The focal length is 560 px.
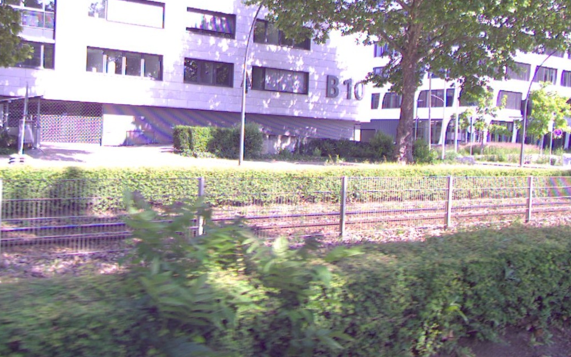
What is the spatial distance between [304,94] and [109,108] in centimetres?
1564

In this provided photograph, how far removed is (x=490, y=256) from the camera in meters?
3.97

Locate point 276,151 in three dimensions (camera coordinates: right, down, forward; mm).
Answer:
(-621, -1535, 32883)

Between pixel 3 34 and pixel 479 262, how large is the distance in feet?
68.7

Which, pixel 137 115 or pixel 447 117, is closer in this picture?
pixel 137 115

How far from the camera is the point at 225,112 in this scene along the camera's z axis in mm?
39782

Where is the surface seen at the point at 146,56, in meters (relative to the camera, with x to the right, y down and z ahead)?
(-9.54, -8.05, 37.16)

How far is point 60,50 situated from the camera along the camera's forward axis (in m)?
31.3

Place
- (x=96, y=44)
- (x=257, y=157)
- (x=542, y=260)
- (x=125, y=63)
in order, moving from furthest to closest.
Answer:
(x=125, y=63) → (x=96, y=44) → (x=257, y=157) → (x=542, y=260)

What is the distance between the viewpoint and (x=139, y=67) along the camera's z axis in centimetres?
3500

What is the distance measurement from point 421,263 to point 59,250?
4.54 m

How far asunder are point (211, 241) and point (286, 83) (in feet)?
133

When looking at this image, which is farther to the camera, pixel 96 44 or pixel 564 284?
pixel 96 44

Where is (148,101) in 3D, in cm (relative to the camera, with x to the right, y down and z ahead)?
(-890, -478, 3523)

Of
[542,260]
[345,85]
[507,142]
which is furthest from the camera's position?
[507,142]

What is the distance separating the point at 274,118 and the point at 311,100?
350 centimetres

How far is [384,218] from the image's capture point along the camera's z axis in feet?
36.4

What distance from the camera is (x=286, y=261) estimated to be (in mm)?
7003

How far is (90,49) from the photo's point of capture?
3429 cm

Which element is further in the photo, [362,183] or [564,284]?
[362,183]

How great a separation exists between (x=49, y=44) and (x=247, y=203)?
24.8m

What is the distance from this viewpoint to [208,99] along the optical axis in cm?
3805

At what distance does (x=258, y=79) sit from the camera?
4145 centimetres
